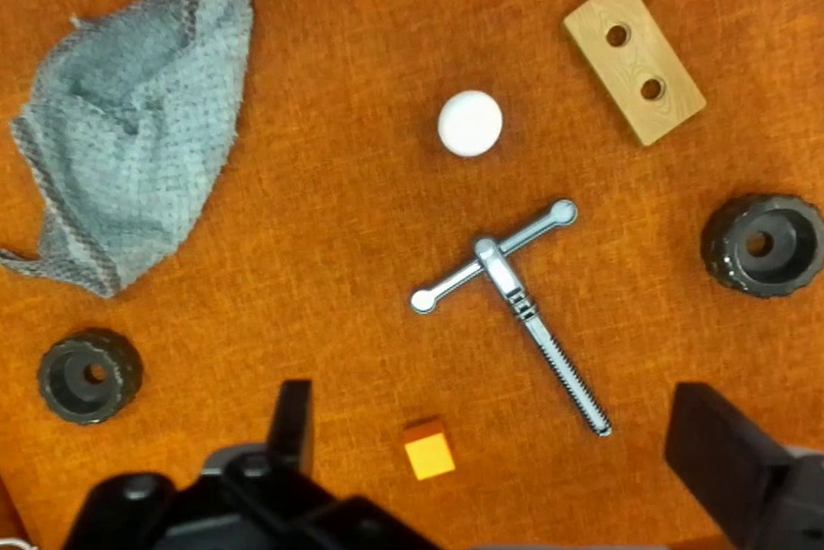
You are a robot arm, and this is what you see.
[request] Depth reading at the white ball at (470, 123)?
a: 0.116m b: 0.623m c: 0.355m d: 0.203m
[reply] c: 0.355m
[request] Looking at the white ball at (470, 123), how wide is it?
a: 0.025m b: 0.036m
[reply] b: 0.036m
